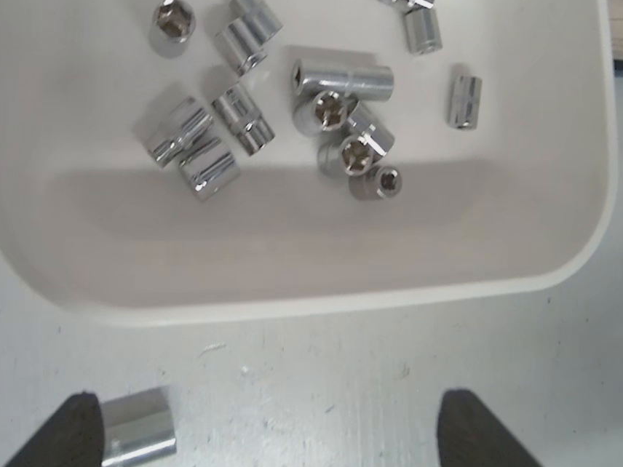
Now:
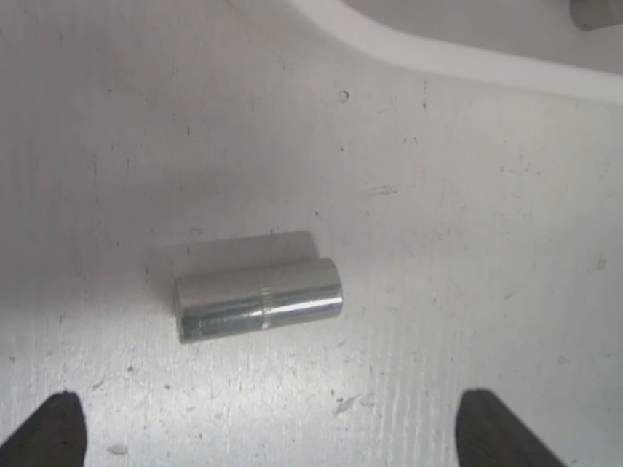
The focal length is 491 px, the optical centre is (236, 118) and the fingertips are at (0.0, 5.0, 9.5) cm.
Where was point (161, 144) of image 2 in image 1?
[39, 343]
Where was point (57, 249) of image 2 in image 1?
out of view
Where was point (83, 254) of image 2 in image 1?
out of view
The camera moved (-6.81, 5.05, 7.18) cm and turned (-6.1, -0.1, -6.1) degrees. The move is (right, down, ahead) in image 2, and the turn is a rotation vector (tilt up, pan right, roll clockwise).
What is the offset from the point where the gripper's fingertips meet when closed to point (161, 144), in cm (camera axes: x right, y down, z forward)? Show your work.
Match in image 1: (39, 343)
Lens distortion: small
With the camera's turn undone = (39, 343) rotated by (6.1, 0.1, 6.1) degrees = (28, 262)
Shift in x = 28 - 161 = -133 px
Pixels from centre = 28 - 236 = -208 px
Depth = (focal length × move right - pixels from centre × move ahead) / shift = (491 × (-6.81) - (-208) × 7.18) / (-133) = (-3343.71 - (-1493.44)) / (-133) = -1850.27 / (-133) = 13.9 cm
Right of the camera = (x - centre x) × depth / focal length = (161 - 236) × 13.9 / 491 = -2.1 cm
Down from the camera = (y - centre y) × depth / focal length = (144 - 118) × 13.9 / 491 = 0.7 cm
Offset = (right, down, depth) - fingertips = (-2.1, 0.7, 13.9) - (0.0, 5.0, 9.5) = (-2.1, -4.3, 4.4) cm
Would the fingertips close on that exact spot? no
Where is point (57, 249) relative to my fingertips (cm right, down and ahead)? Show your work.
Match in image 1: out of view, so can't triangulate
Estimated depth ≈ 13.6 cm
Right of the camera ≈ -5.0 cm
Down from the camera ≈ 3.4 cm
Offset = (right, down, depth) - fingertips = (-5.0, 3.4, 13.6) - (0.0, 5.0, 9.5) = (-5.0, -1.6, 4.1) cm
Would the fingertips close on that exact spot? no
